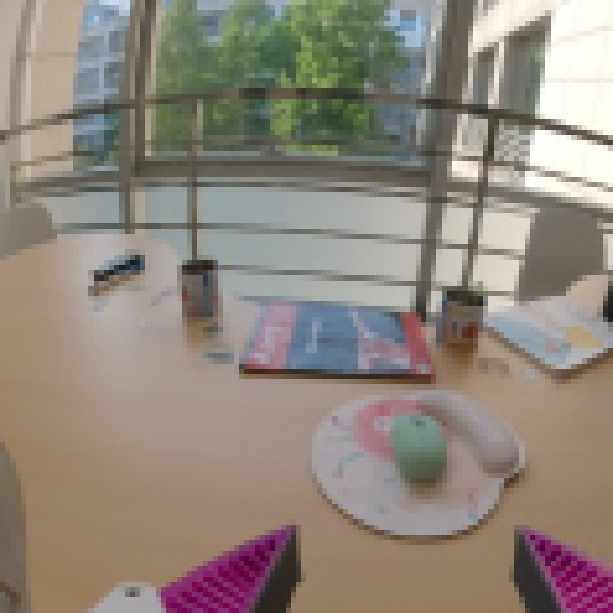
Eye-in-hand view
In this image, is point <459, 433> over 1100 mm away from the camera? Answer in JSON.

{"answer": false}

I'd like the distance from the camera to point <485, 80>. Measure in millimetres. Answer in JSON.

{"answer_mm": 1789}

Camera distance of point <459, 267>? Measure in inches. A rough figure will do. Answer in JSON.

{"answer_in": 81}

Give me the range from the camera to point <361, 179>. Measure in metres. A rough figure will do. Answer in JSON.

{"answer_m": 2.01}

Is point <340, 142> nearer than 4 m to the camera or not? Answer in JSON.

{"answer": true}

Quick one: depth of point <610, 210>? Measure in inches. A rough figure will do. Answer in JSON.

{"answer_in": 72}

